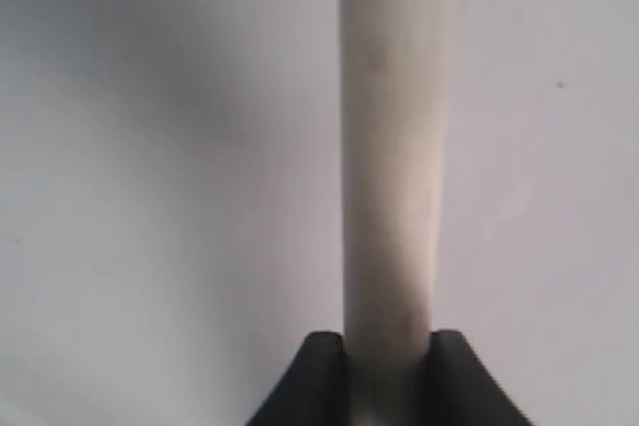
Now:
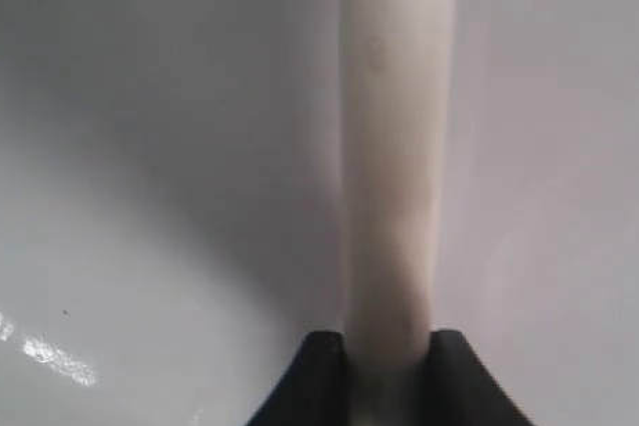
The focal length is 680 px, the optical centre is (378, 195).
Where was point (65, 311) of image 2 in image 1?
[20, 239]
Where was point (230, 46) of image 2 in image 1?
[242, 14]
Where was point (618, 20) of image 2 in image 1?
[553, 41]
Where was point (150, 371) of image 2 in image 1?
[95, 303]
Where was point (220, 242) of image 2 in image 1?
[195, 185]
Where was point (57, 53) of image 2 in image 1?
out of view
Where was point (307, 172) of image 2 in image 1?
[288, 130]
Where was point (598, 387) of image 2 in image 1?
[496, 334]
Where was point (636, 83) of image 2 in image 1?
[559, 91]
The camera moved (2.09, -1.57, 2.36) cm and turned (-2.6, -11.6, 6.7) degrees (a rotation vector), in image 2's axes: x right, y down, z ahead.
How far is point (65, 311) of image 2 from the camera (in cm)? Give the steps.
In image 1: (20, 239)
Lens distortion: small
Corrected for the turn = (20, 239) rotated by (2.6, 11.6, -6.7) degrees = (186, 236)
Parallax in x = 186 − 65 = 121 px
Pixels from centre = 186 − 378 = -192 px
Depth = (focal length × move right − pixels from centre × move ahead) / parallax = (680 × 2.09 − (-192) × 2.36) / 121 = (1421.2 − (-453.12)) / 121 = 1874.32 / 121 = 15.5 cm
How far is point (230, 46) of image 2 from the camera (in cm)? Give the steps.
In image 1: (242, 14)
Lens distortion: small
Corrected for the turn = (242, 14) rotated by (2.6, 11.6, -6.7) degrees = (359, -6)
Parallax in x = 359 − 230 = 129 px
Pixels from centre = 359 − 378 = -19 px
Depth = (focal length × move right − pixels from centre × move ahead) / parallax = (680 × 2.09 − (-19) × 2.36) / 129 = (1421.2 − (-44.84)) / 129 = 1466.04 / 129 = 11.4 cm
